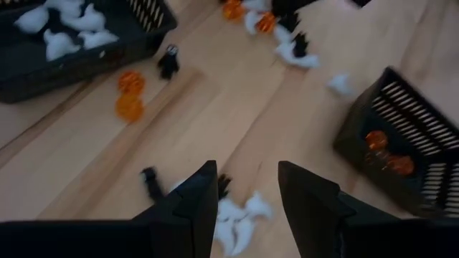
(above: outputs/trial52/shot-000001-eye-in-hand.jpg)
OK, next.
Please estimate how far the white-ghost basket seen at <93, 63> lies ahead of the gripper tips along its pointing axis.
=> 9.3 cm forward.
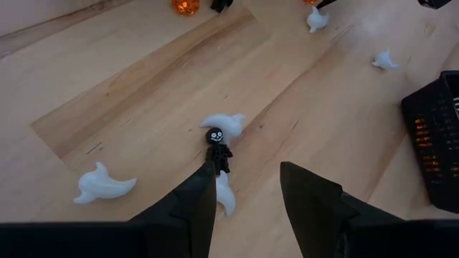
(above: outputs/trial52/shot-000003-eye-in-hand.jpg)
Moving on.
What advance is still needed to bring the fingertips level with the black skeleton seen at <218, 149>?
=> Around 6.1 cm to go.
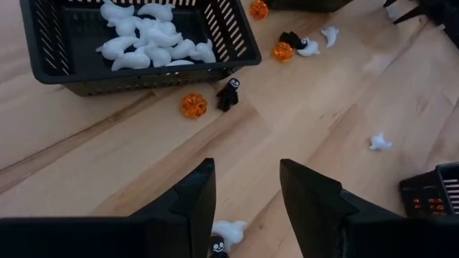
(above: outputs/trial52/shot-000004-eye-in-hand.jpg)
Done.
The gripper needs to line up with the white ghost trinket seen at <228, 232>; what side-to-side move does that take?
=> 1.2 cm left, roughly.
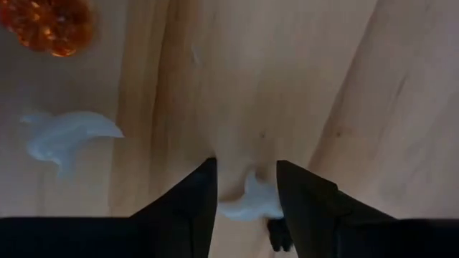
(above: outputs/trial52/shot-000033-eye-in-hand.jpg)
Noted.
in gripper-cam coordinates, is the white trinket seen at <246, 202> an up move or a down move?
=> Move down in the image.
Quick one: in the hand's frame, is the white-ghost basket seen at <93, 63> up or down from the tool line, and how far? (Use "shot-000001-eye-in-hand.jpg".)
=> About 4.4 cm up.
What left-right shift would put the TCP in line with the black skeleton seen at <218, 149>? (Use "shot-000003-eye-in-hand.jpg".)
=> Should be 2.0 cm left.
